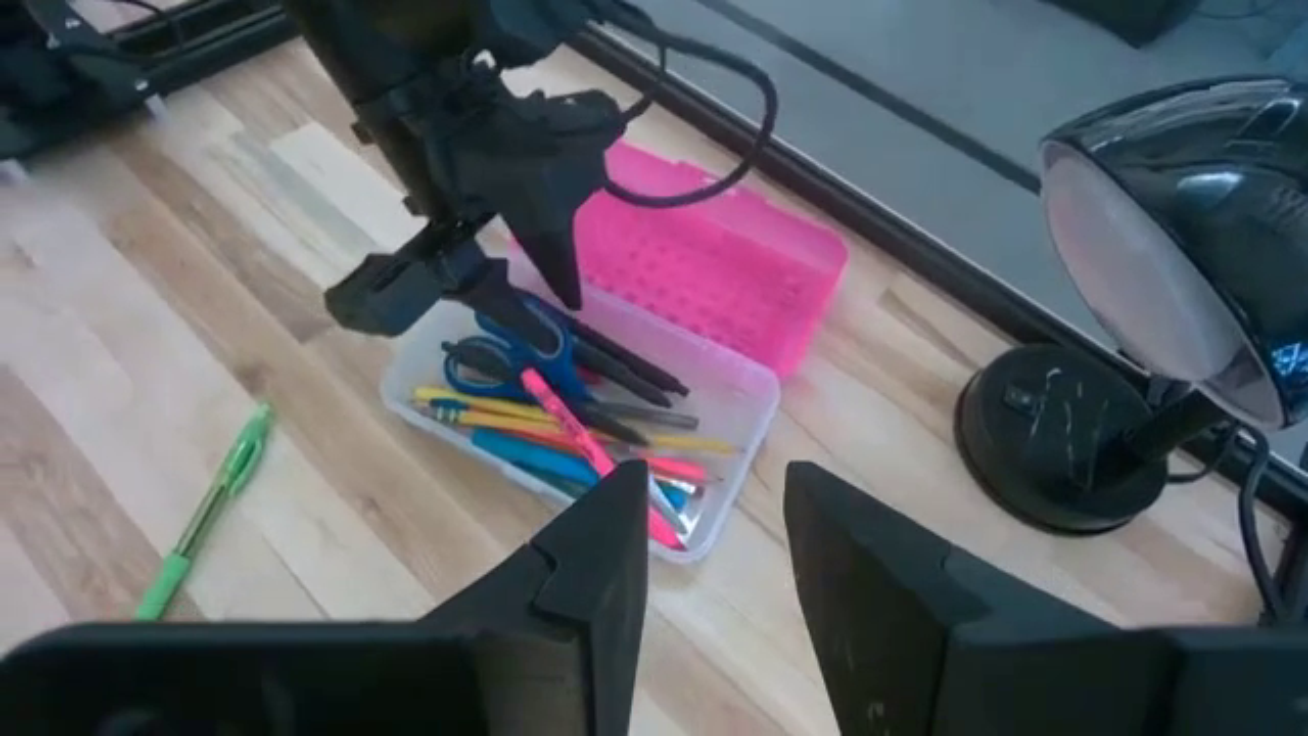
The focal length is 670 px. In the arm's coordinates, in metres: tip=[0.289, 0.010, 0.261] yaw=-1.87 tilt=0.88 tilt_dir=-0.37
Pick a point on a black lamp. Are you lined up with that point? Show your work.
Black lamp: pixel (1174, 180)
Spot straight below the gripper: (629, 664)
Gap right in the picture ≈ 0.151 m
Gap up in the picture ≈ 0.114 m
Picture right, in the arm's axes = (cos(yaw), sin(yaw)) = (cos(-1.87), sin(-1.87)) = (-0.295, -0.956)
Picture up, in the arm's axes = (-sin(yaw), cos(yaw)) = (0.956, -0.295)
Move = gap right × picture right + gap up × picture up = 0.151 × (-0.295, -0.956) + 0.114 × (0.956, -0.295) = (0.064, -0.178) m
Goal = tip + move = (0.289, 0.010) + (0.064, -0.178) = (0.353, -0.168) m
Length of the move = √(0.064² + (-0.178)²) = 0.189 m
Lined up (within 0.02 m)? 0.189 ≥ 0.02, so no
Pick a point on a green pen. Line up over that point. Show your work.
Green pen: pixel (248, 450)
Spot straight below the gripper: (629, 664)
Gap right in the picture ≈ -0.232 m
Gap up in the picture ≈ 0.114 m
Picture right, in the arm's axes = (cos(yaw), sin(yaw)) = (cos(-1.87), sin(-1.87)) = (-0.295, -0.956)
Picture up, in the arm's axes = (-sin(yaw), cos(yaw)) = (0.956, -0.295)
Move = gap right × picture right + gap up × picture up = -0.232 × (-0.295, -0.956) + 0.114 × (0.956, -0.295) = (0.177, 0.188) m
Goal = tip + move = (0.289, 0.010) + (0.177, 0.188) = (0.466, 0.198) m
Length of the move = √(0.177² + 0.188²) = 0.258 m
Lined up before the move (within 0.02 m)? 0.258 ≥ 0.02, so no
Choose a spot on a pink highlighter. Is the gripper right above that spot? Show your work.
Pink highlighter: pixel (575, 426)
Spot straight below the gripper: (629, 664)
Gap right in the picture ≈ -0.037 m
Gap up in the picture ≈ 0.129 m
Picture right, in the arm's axes = (cos(yaw), sin(yaw)) = (cos(-1.87), sin(-1.87)) = (-0.295, -0.956)
Picture up, in the arm's axes = (-sin(yaw), cos(yaw)) = (0.956, -0.295)
Move = gap right × picture right + gap up × picture up = -0.037 × (-0.295, -0.956) + 0.129 × (0.956, -0.295) = (0.134, -0.003) m
Goal = tip + move = (0.289, 0.010) + (0.134, -0.003) = (0.423, 0.007) m
Length of the move = √(0.134² + (-0.003)²) = 0.134 m
Lined up (within 0.02 m)? 0.134 ≥ 0.02, so no
